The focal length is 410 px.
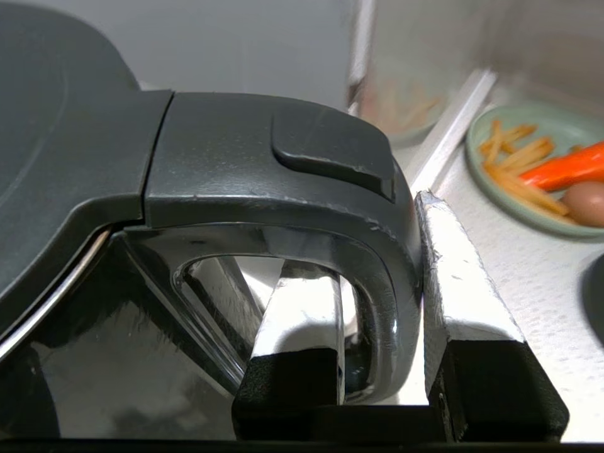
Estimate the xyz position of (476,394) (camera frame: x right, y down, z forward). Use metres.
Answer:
(0.029, 0.028, 0.065)

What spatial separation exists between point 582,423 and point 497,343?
0.872 ft

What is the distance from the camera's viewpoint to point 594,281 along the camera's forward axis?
0.319m

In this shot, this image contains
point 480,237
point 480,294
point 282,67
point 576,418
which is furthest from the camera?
point 480,237

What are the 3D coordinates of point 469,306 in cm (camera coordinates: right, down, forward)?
(3.4, 1.6, 8.0)

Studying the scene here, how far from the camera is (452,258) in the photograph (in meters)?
0.091

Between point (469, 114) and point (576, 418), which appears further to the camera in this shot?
point (469, 114)

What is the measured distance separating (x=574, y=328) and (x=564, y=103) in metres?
0.283

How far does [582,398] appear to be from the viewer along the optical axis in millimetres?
268

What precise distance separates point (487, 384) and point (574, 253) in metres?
0.355

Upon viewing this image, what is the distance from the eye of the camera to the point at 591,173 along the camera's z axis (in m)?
0.388

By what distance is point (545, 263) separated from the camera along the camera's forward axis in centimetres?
33.9

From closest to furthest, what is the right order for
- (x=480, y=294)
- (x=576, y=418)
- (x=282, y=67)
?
(x=480, y=294), (x=282, y=67), (x=576, y=418)

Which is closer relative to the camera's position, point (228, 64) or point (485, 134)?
point (228, 64)

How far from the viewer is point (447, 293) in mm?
83

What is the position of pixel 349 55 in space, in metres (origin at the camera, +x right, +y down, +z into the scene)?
(0.015, -0.055, 0.130)

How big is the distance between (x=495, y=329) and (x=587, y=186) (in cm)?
38.6

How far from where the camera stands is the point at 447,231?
0.099 metres

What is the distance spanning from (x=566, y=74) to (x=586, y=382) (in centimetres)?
34.3

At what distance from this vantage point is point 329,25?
0.418ft

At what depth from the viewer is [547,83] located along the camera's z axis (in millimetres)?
452

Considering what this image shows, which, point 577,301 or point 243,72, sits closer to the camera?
point 243,72
